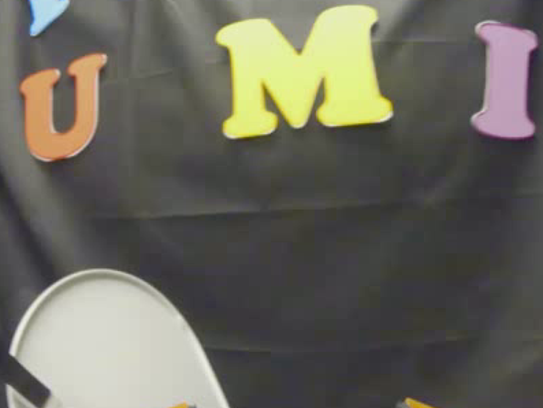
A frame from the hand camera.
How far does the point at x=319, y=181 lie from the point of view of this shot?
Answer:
About 102.4cm from the camera.
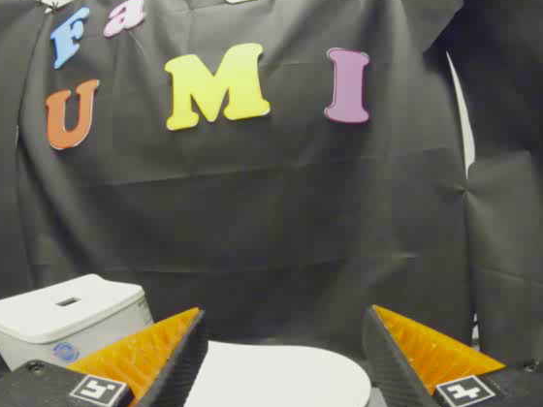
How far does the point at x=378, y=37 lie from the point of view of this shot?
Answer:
About 95.0cm from the camera.
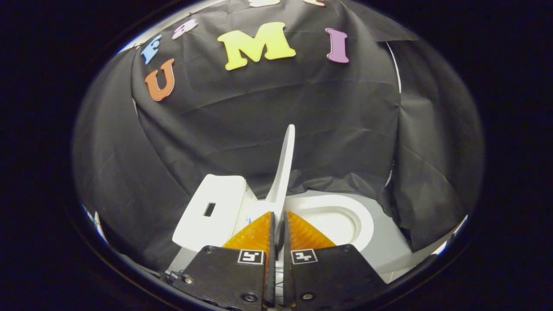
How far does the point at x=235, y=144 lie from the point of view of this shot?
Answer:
About 97.7cm from the camera.
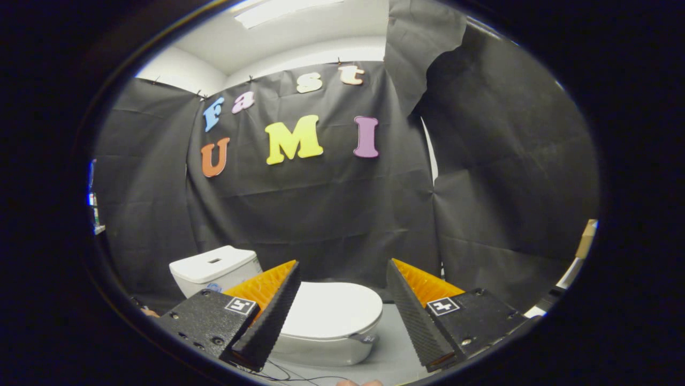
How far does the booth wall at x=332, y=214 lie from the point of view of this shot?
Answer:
About 108.2cm from the camera.
